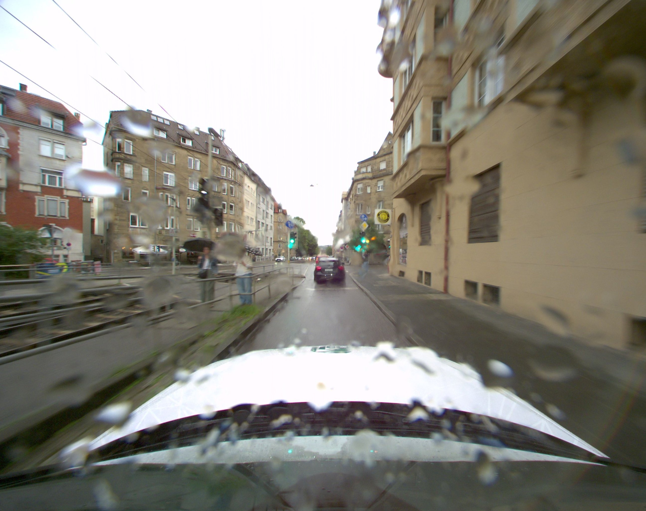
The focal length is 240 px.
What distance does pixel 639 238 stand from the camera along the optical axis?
3314 millimetres

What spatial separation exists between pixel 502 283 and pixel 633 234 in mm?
2751

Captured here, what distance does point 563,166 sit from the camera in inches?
174

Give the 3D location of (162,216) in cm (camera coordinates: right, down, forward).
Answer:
(-2494, -558, 3651)

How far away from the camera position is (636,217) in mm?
3373

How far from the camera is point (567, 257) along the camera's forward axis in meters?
4.31

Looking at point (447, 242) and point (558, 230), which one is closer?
point (558, 230)

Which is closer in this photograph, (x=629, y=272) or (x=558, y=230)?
(x=629, y=272)

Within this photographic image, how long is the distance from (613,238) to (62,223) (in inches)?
1784

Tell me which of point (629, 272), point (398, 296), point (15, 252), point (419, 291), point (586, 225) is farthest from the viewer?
point (15, 252)

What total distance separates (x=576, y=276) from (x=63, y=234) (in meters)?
45.0

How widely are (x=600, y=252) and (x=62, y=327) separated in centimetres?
1065

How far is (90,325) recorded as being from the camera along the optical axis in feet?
19.2

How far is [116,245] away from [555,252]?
4415 cm

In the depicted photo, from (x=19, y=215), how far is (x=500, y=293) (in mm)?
44891

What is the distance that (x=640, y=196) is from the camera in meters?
3.34

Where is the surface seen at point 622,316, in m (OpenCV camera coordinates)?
(4.27, 0.89, 3.50)

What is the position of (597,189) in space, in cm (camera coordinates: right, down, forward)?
(430, -102, 385)

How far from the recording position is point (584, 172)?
405 centimetres

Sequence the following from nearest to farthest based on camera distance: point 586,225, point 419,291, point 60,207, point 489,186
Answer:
1. point 586,225
2. point 489,186
3. point 419,291
4. point 60,207

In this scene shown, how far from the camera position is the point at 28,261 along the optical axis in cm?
1515

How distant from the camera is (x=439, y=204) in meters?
9.29

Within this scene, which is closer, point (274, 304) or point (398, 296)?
point (274, 304)
